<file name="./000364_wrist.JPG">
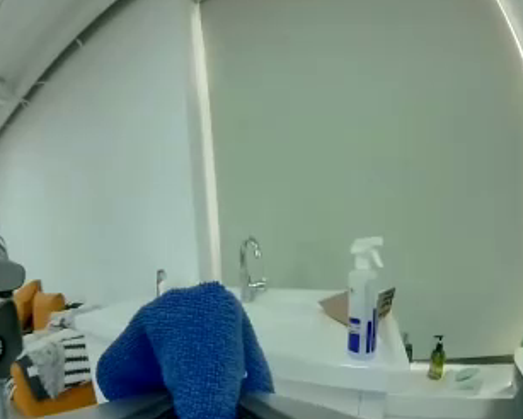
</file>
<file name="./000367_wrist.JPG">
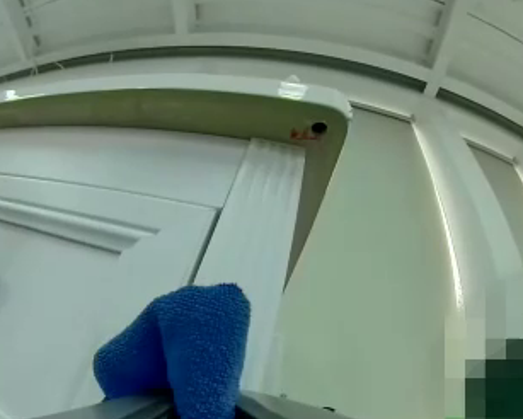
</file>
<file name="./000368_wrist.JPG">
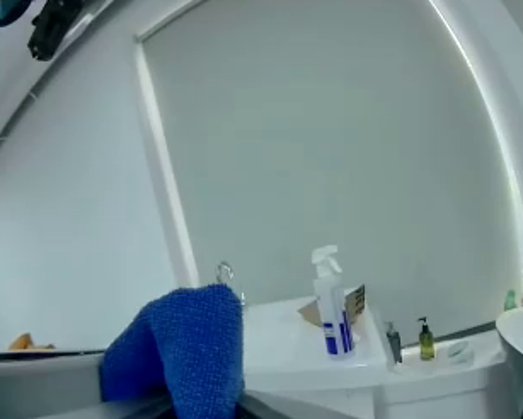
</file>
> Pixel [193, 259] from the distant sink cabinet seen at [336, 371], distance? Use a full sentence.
The distant sink cabinet seen at [336, 371] lies at a distance from pixel [193, 259] of about 38.6 in.
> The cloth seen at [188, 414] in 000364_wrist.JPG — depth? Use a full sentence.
From the lens, the cloth seen at [188, 414] in 000364_wrist.JPG is about 2.6 in away.
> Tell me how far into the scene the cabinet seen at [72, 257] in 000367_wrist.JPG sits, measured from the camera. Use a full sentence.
The depth of the cabinet seen at [72, 257] in 000367_wrist.JPG is 5.5 in.
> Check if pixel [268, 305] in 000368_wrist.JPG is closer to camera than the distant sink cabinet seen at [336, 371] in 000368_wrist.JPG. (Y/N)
N
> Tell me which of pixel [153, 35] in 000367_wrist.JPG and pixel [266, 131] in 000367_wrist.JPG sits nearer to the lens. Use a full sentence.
Of pixel [266, 131] in 000367_wrist.JPG and pixel [153, 35] in 000367_wrist.JPG, the one nearer the lens is pixel [266, 131] in 000367_wrist.JPG.
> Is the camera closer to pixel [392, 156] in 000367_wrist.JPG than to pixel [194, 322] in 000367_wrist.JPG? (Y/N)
N
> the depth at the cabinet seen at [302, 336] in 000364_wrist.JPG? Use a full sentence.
Looking through the camera, the cabinet seen at [302, 336] in 000364_wrist.JPG is about 23.1 in away.
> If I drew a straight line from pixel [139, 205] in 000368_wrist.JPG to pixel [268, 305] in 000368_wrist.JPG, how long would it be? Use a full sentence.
The straight-line distance between pixel [139, 205] in 000368_wrist.JPG and pixel [268, 305] in 000368_wrist.JPG is 31.4 in.
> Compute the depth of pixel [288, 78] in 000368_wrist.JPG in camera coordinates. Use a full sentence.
The z-distance from the camera to pixel [288, 78] in 000368_wrist.JPG is 47.2 in.
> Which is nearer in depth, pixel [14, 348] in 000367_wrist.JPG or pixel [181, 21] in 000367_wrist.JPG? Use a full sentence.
Checking pixel [14, 348] in 000367_wrist.JPG against pixel [181, 21] in 000367_wrist.JPG, the one with less depth is pixel [14, 348] in 000367_wrist.JPG.
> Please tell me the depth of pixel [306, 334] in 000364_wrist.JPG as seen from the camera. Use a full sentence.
The distance from the camera to pixel [306, 334] in 000364_wrist.JPG is 23.4 in.
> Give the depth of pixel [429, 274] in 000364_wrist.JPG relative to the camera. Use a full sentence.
The photo places pixel [429, 274] in 000364_wrist.JPG at a depth of 38.0 in.
